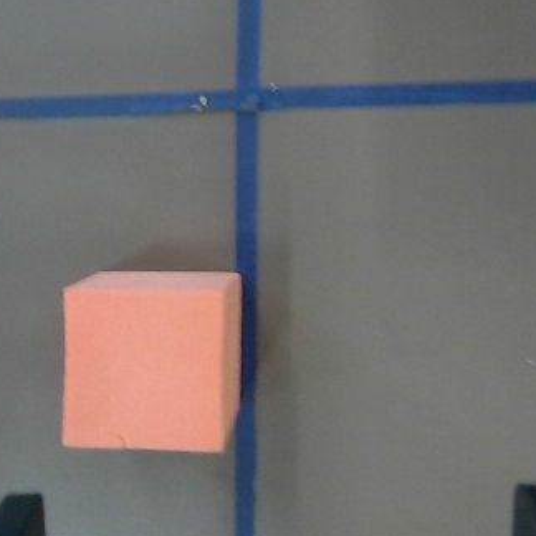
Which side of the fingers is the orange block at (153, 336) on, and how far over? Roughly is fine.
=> 4 centimeters to the left
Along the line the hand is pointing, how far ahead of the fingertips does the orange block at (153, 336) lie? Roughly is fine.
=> 12 centimeters
